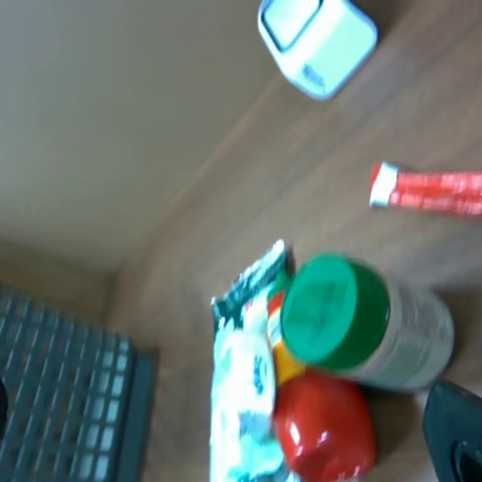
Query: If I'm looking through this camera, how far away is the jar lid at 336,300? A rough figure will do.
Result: 23 cm.
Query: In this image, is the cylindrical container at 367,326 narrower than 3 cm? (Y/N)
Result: N.
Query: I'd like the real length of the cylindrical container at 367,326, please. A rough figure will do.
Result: 10 cm.
